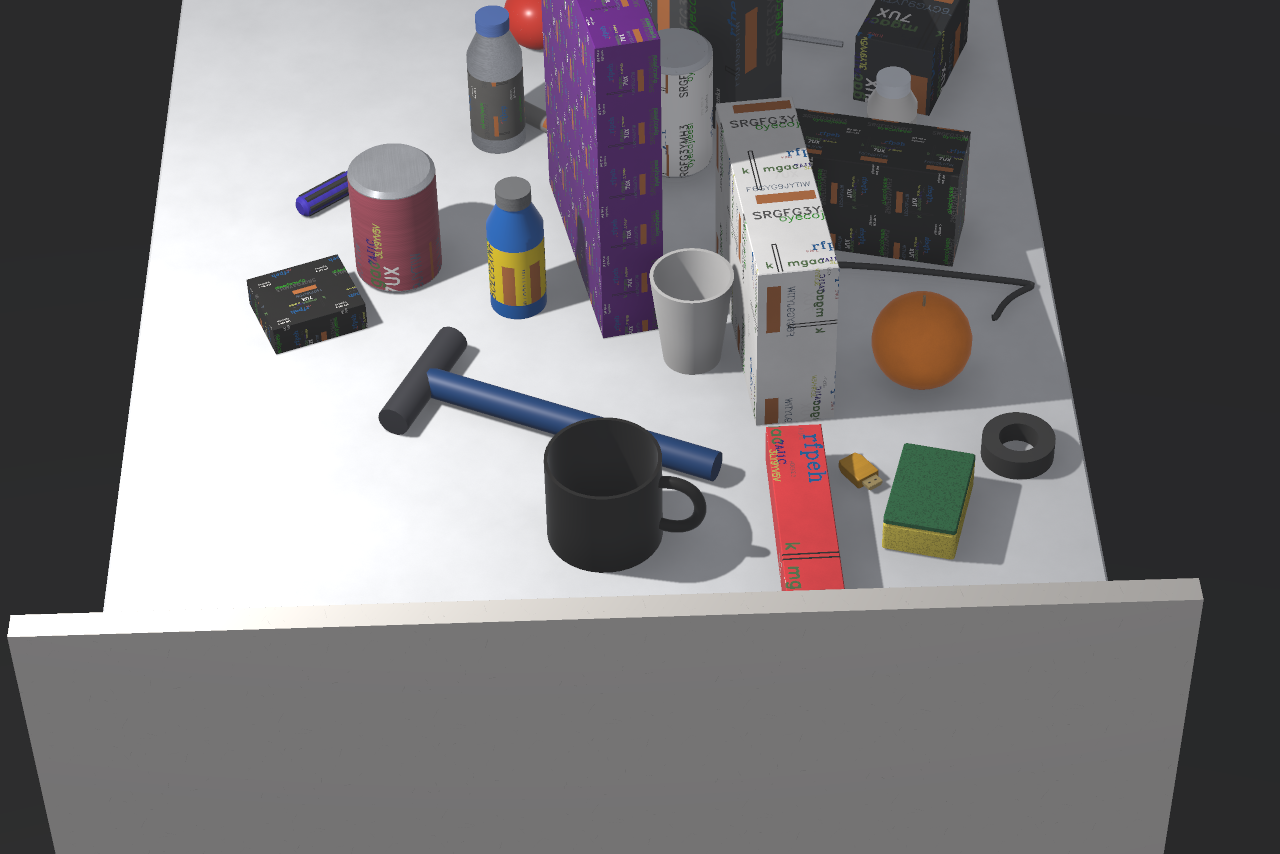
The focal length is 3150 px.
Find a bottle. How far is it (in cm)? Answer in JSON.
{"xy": [516, 251], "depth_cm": 261.8}
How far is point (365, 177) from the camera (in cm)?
263.7
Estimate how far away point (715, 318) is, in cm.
257.2
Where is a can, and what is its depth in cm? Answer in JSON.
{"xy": [686, 102], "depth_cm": 274.4}
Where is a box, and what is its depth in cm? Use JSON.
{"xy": [911, 45], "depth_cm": 282.3}
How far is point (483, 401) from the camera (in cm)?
256.7
